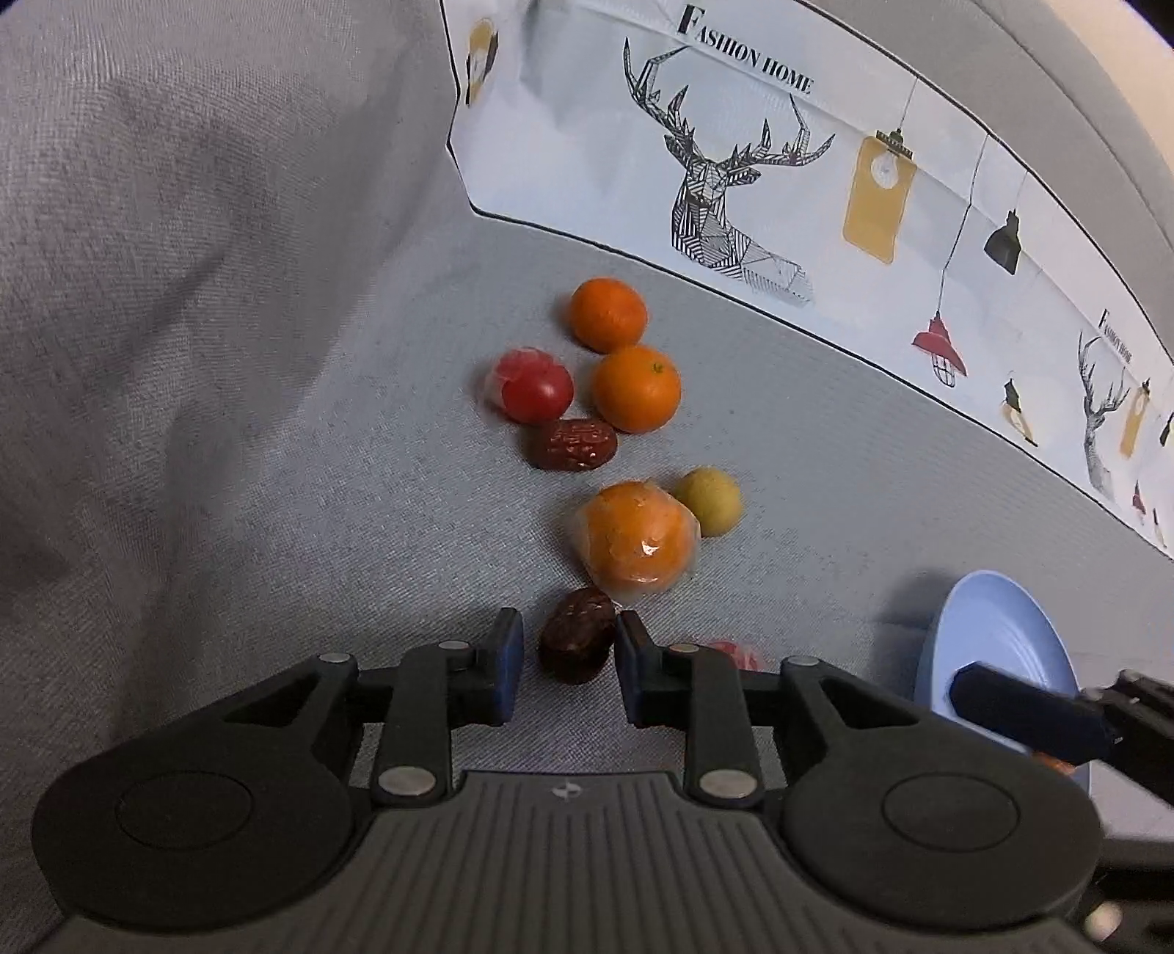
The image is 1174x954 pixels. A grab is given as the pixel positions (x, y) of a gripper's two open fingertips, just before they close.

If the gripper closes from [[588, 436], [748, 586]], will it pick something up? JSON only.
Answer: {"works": false, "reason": "slips"}

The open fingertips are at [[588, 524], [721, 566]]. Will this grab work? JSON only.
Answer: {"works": false, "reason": "finger_hits_object"}

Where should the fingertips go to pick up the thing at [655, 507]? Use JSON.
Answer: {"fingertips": [[531, 489], [693, 641]]}

